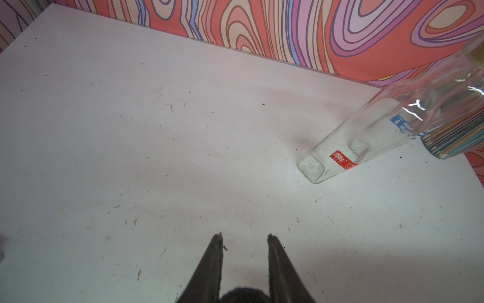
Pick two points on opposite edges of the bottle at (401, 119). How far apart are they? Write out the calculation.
Actual size ≈ 5.9 cm
Edges: (384, 88), (411, 138)
Apparent size = √((411 − 384)² + (138 − 88)²) = 57 px
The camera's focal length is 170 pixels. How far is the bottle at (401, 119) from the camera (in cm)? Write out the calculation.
Distance = focal length × actual size ÷ apparent size = 170 × 5.9 ÷ 57 = 17.6 cm
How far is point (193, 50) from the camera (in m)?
0.422
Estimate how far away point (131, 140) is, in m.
0.292
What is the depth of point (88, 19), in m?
0.385
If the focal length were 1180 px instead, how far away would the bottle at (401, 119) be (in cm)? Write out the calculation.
Distance = focal length × actual size ÷ apparent size = 1180 × 5.9 ÷ 57 = 122.1 cm
